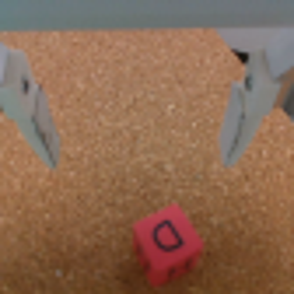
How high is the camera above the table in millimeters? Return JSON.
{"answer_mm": 257}

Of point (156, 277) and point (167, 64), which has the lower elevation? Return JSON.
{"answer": "point (167, 64)"}

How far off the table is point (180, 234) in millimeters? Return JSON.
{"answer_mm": 35}

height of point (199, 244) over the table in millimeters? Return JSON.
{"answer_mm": 36}

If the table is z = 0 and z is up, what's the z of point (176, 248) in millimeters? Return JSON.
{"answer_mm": 35}

